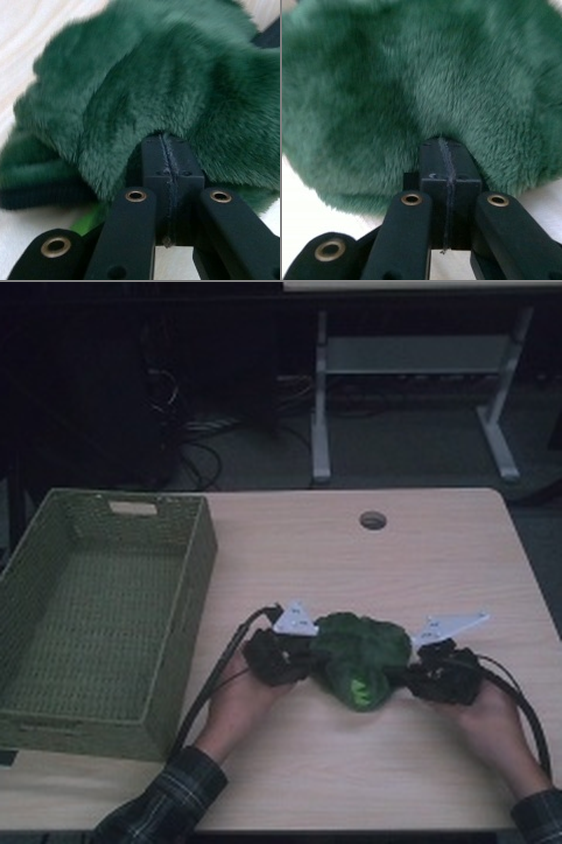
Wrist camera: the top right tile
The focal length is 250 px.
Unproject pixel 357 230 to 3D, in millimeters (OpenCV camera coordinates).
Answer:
(-26, 36, 100)

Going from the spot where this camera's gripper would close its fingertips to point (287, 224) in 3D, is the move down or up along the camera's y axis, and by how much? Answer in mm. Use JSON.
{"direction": "down", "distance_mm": 36}

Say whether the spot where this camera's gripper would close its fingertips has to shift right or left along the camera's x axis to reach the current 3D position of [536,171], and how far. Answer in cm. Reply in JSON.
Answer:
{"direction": "right", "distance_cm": 3.4}

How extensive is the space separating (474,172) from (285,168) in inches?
4.40

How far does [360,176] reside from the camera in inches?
3.64

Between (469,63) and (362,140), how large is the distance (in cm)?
4.6

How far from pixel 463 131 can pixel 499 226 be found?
0.132ft

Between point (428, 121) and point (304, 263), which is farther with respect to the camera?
point (428, 121)

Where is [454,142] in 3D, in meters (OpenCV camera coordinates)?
(0.012, 0.001, 0.094)

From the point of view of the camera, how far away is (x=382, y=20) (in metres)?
0.086

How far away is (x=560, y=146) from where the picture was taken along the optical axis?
0.085 meters

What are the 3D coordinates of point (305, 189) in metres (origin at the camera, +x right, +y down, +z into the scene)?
(-0.062, 0.026, 0.133)

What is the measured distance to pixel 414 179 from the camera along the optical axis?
0.087 meters

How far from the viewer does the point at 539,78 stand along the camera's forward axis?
0.084 metres

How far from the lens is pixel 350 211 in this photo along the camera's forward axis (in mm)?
101

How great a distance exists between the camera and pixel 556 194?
0.120 meters

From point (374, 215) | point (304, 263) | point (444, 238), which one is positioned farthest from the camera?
point (374, 215)

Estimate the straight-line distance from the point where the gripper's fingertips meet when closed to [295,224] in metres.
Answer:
0.079

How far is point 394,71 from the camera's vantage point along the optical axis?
0.089 metres

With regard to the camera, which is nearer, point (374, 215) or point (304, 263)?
point (304, 263)

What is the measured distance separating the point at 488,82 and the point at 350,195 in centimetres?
6.6

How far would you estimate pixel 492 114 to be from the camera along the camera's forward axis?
0.087 metres

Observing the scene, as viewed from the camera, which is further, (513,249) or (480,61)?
(480,61)

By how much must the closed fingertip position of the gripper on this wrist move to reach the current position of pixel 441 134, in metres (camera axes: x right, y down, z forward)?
(0.002, -0.008, -0.016)

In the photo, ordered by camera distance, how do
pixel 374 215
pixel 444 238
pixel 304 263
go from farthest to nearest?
pixel 374 215
pixel 444 238
pixel 304 263

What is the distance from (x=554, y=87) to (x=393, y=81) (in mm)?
54
